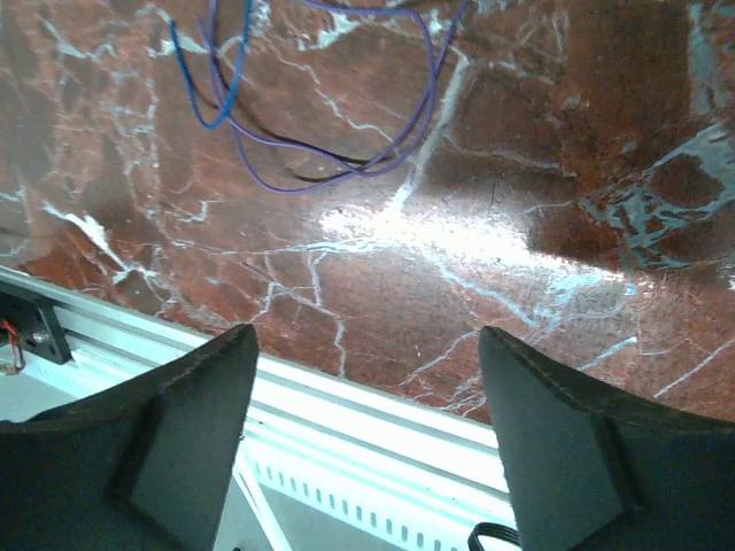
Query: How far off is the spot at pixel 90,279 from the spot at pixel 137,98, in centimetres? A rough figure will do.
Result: 17 centimetres
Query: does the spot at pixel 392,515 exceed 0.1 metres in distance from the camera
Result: yes
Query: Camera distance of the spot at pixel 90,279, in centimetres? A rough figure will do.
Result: The spot at pixel 90,279 sits about 34 centimetres away.
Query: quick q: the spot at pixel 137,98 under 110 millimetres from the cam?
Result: no
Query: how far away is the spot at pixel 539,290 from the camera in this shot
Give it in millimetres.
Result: Roughly 183 millimetres.
